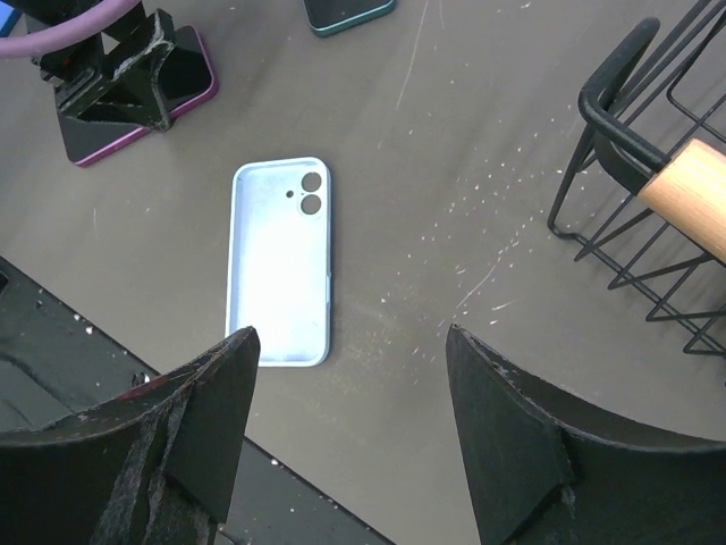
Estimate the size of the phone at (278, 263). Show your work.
True span: about 15.4 cm
Edges: (278, 161), (278, 366)
Span in the image = 366 - 161 = 205 px
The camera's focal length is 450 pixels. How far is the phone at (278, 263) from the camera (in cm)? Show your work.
Distance = focal length * true span / span in the image = 450 * 15.4 / 205 = 33.8 cm
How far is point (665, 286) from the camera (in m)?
0.277
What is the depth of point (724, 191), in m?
0.115
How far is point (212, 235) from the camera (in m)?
0.347
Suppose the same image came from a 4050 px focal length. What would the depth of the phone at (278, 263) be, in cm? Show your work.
Distance = focal length * true span / span in the image = 4050 * 15.4 / 205 = 304.2 cm
